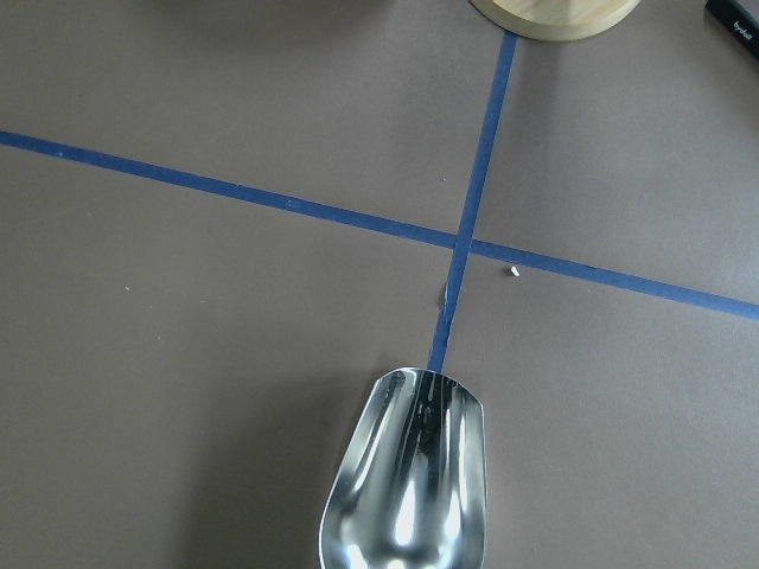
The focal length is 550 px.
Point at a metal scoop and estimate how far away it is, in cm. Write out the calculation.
Pixel: (409, 473)
Opposite edges: (339, 468), (485, 468)
Span in the image = 485 − 339 = 146 px
Actual span ≈ 9.2 cm
Depth = focal length × actual span / span in the image = 550 × 9.2 / 146 = 34.7 cm
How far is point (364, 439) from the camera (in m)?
0.343
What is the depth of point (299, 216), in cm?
37.8
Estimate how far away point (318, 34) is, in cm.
39.3
